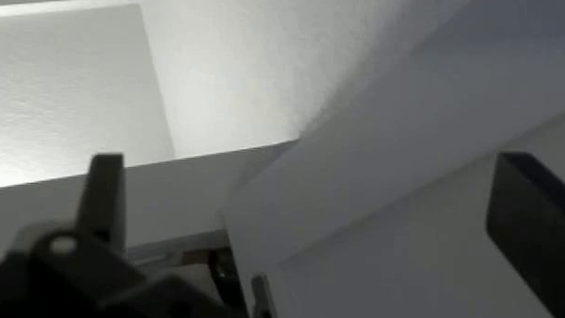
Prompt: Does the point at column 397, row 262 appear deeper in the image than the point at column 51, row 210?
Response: no

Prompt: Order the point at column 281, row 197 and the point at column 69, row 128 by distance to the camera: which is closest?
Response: The point at column 281, row 197, by the look of it.

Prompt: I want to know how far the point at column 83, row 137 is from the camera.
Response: Maybe 80.2 cm.

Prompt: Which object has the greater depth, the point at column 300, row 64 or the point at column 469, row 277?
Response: The point at column 300, row 64 is deeper.

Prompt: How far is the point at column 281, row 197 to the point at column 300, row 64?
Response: Straight line: 14.8 cm.

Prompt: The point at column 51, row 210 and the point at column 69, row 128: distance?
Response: I'd say 36.9 cm.

